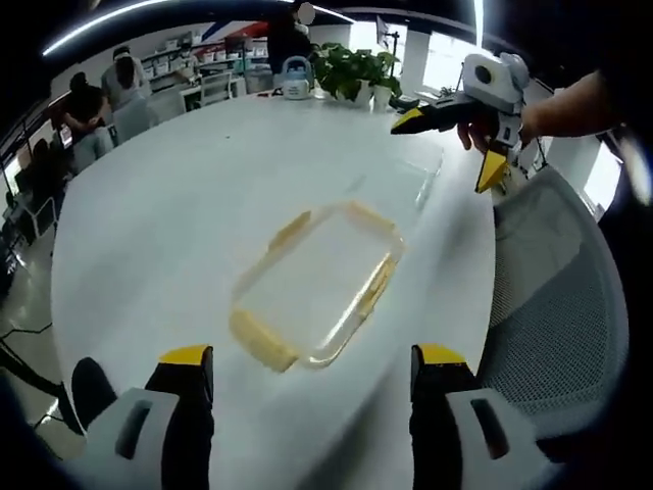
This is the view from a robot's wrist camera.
Question: So how far away from us is the container near [316, 286] in this picture?
Answer: 19.7 centimetres

Question: Find the distance between the spot at pixel [146, 244] and the camera.
Answer: 21.5 centimetres

Question: what depth is the spot at pixel [321, 324] at
Answer: 17.3 centimetres

Question: Where along the depth axis is the spot at pixel [453, 221], counting from the camera?
Answer: 27.6 centimetres

Question: Verify: the spot at pixel [273, 243] has smaller depth from the camera than the spot at pixel [421, 384]. True or false?
Answer: False

